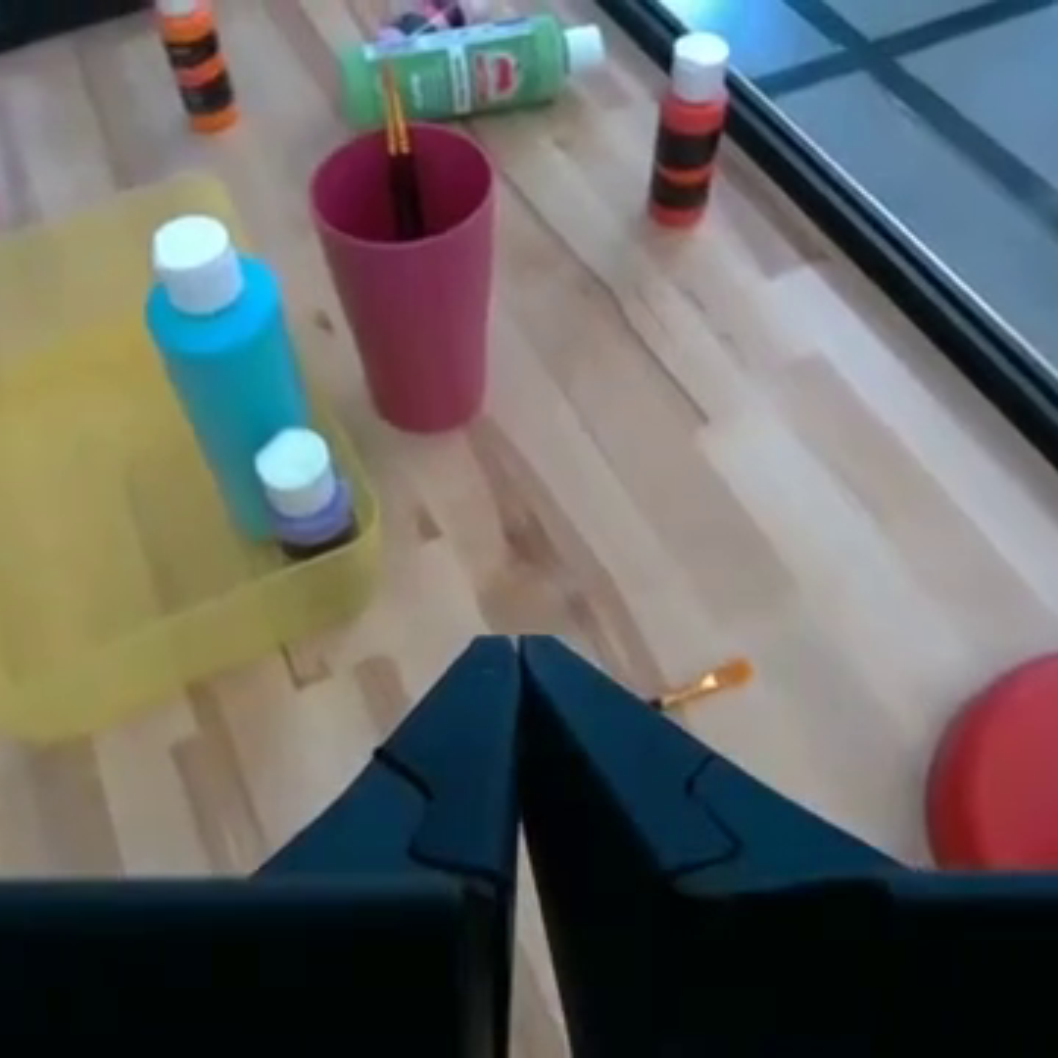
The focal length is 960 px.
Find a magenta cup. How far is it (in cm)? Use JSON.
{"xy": [409, 271], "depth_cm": 37.5}
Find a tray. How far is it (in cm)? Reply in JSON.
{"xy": [51, 512], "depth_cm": 46.9}
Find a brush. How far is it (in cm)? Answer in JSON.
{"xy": [395, 136], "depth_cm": 40.1}
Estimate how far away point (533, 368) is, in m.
0.494
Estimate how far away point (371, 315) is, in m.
0.405
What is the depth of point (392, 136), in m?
0.401
